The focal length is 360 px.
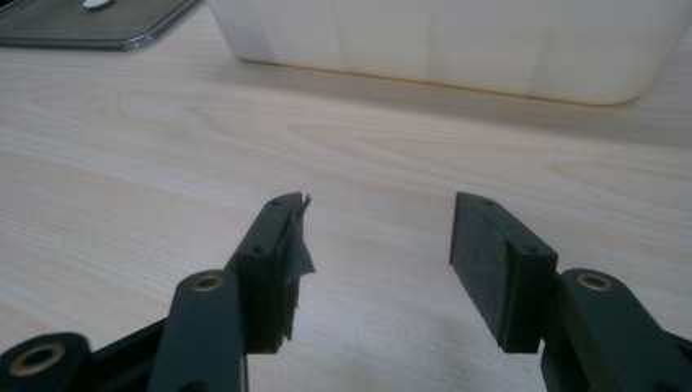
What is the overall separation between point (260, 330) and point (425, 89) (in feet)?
0.628

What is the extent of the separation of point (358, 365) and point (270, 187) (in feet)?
0.334

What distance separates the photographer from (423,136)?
0.646 ft

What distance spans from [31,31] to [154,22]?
162mm

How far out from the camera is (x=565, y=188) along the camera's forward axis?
0.161 metres

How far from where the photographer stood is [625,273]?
0.133 m

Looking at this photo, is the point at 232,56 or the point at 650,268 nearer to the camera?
the point at 650,268

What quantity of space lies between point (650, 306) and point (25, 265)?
279 mm

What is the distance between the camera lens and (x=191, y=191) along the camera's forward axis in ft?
0.649

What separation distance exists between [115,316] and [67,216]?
84mm

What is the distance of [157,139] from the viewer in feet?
0.770

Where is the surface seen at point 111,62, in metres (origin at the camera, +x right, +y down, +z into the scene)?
(-0.214, -0.122, 0.322)

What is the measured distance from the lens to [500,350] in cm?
12.3

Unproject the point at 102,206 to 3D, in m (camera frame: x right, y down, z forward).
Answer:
(-0.139, 0.006, 0.202)

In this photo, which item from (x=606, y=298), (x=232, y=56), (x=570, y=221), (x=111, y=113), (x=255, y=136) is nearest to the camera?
(x=606, y=298)

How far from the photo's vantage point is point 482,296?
0.083m

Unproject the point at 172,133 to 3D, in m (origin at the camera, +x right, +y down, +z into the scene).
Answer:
(-0.116, -0.042, 0.237)

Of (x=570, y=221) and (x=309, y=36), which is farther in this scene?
(x=309, y=36)

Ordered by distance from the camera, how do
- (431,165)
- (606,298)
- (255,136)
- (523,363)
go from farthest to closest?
(255,136)
(431,165)
(523,363)
(606,298)

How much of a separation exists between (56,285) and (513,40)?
0.256 m

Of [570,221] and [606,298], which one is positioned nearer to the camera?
[606,298]

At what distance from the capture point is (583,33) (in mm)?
163

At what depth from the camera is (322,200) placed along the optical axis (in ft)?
0.587
